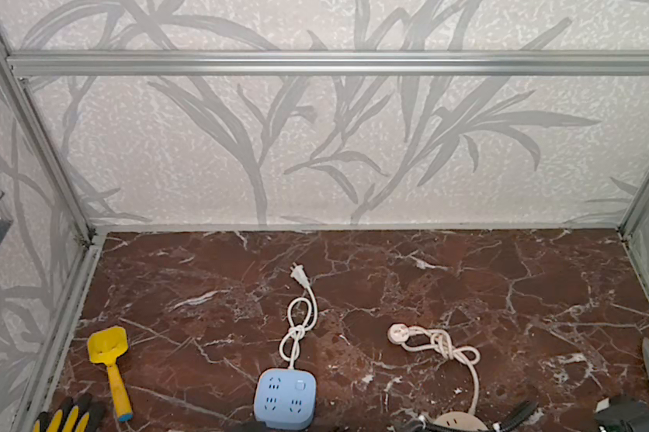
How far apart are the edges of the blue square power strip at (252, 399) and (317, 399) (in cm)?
10.8
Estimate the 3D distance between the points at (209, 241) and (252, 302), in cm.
19.8
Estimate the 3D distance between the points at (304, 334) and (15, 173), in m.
0.600
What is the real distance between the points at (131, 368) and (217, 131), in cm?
47.0
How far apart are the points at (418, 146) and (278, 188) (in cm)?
30.2
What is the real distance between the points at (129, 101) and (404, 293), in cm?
63.0
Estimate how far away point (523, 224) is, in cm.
126.7
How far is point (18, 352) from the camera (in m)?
1.038
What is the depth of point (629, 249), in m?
1.275
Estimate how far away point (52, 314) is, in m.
1.153
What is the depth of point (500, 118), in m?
1.083
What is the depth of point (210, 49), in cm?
97.0
